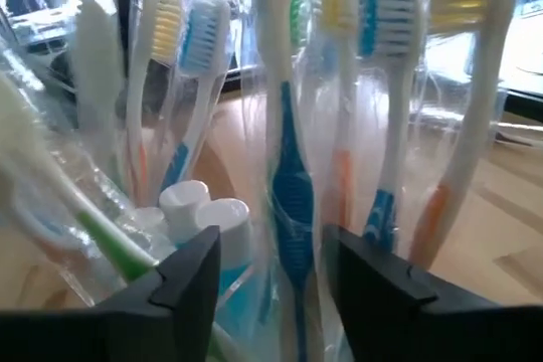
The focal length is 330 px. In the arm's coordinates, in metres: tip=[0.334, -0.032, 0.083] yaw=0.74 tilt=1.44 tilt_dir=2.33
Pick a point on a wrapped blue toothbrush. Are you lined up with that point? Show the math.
Wrapped blue toothbrush: at (292, 202)
Spot straight below the gripper: (276, 235)
Error right in the image ≈ 0.006 m
Error up in the image ≈ -0.007 m, after correcting for the viewing angle (in raw pixels, the point is above the landing spot)
Image right, in the arm's axes = (cos(yaw), sin(yaw)) = (cos(0.74), sin(0.74)) = (0.738, 0.674)
Image up, in the arm's axes = (-sin(yaw), cos(yaw)) = (-0.674, 0.738)
Move = error right × image right + error up × image up = 0.006 × (0.738, 0.674) + (-0.007) × (-0.674, 0.738) = (0.009, -0.001) m
Goal = tip + move = (0.334, -0.032) + (0.009, -0.001) = (0.343, -0.033) m
Length of the move = √(0.009² + (-0.001)²) = 0.009 m
Lined up (within 0.02 m)? 0.009 < 0.02, so yes
